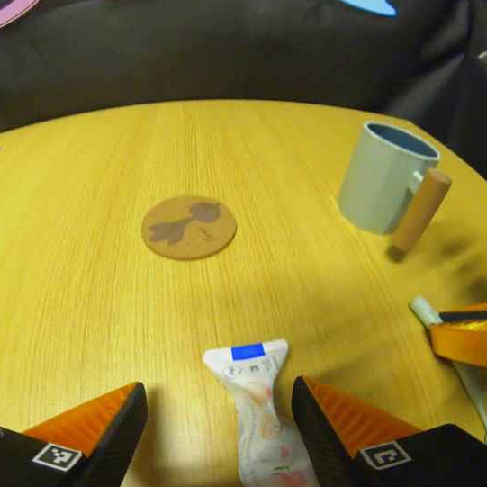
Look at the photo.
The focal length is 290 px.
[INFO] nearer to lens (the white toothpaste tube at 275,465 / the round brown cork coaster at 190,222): white toothpaste tube
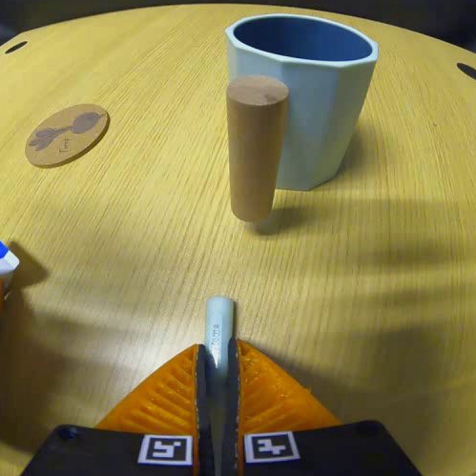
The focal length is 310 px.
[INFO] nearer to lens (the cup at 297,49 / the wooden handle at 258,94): wooden handle
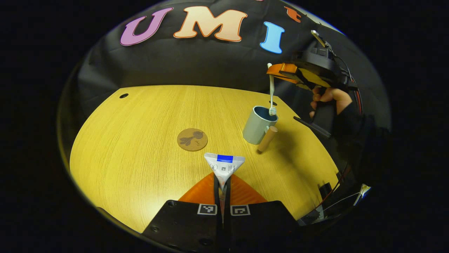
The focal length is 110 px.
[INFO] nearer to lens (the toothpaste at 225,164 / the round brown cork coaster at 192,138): toothpaste
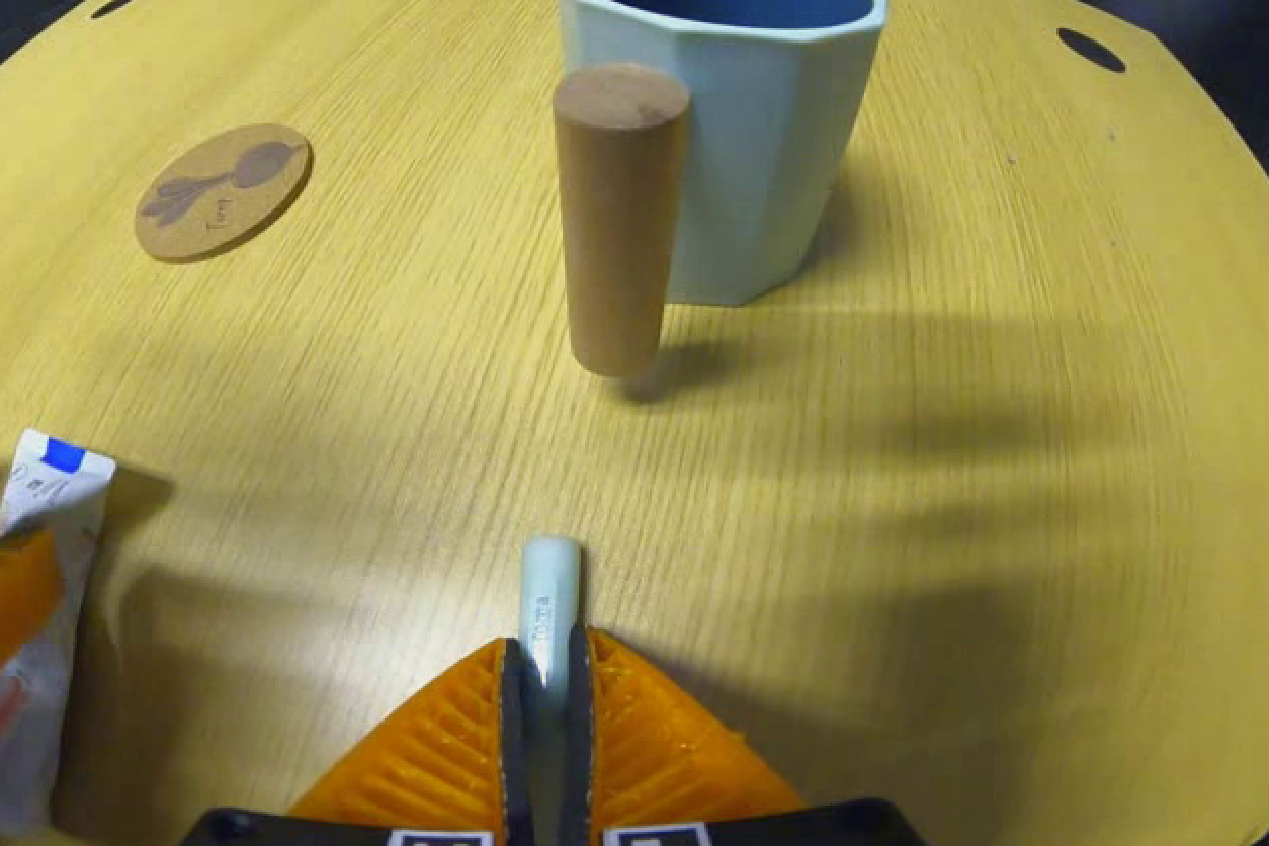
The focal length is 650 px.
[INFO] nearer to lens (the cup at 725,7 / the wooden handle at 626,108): wooden handle
